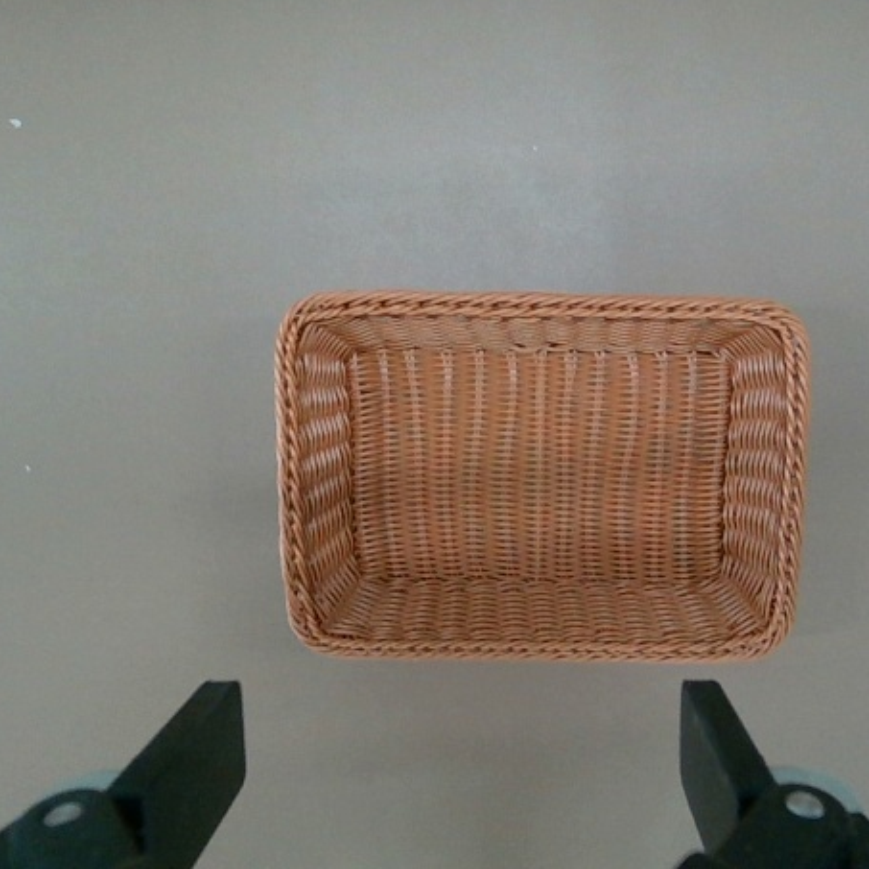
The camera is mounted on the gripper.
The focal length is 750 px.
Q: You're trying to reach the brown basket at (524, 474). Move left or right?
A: Looks like right.
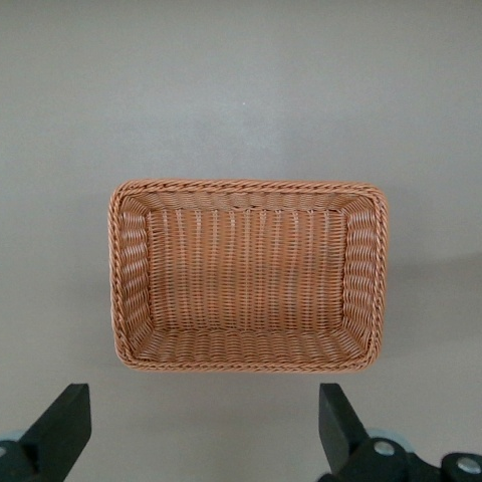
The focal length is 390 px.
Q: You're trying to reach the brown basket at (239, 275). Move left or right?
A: Looks like right.
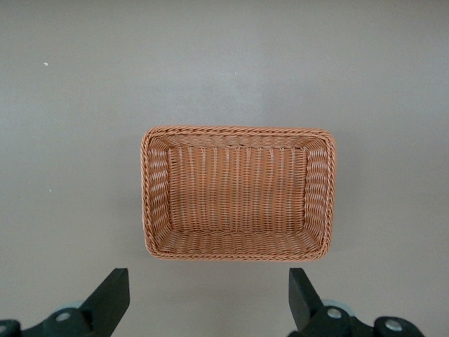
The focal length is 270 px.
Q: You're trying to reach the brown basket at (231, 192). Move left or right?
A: Looks like right.
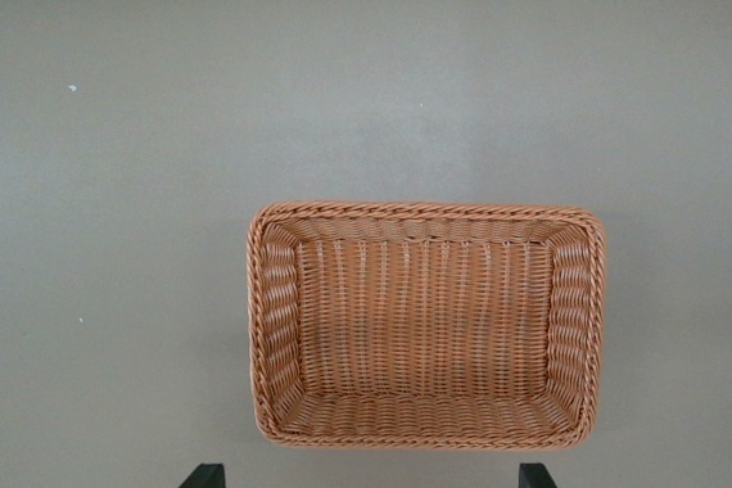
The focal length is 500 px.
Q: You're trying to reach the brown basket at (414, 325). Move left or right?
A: Looks like right.
